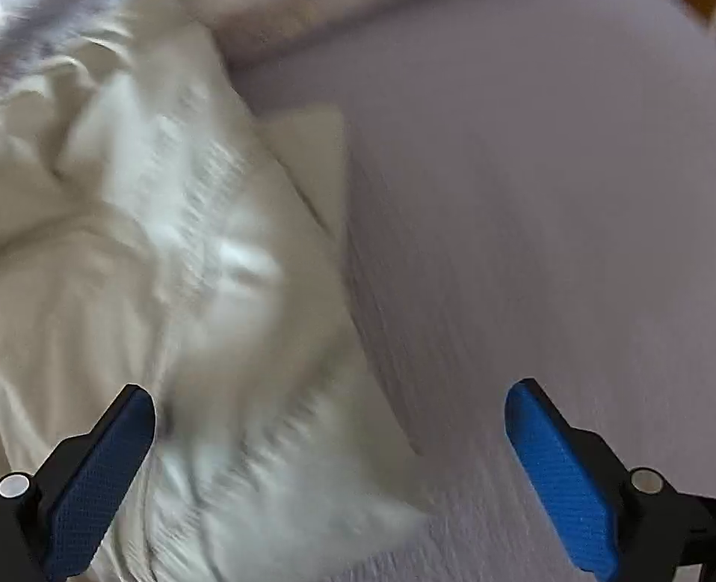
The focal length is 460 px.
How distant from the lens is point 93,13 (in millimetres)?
171

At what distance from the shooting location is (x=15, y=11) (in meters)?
0.147

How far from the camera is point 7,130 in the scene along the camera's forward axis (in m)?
0.158

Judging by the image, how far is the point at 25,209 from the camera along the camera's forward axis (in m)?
0.165
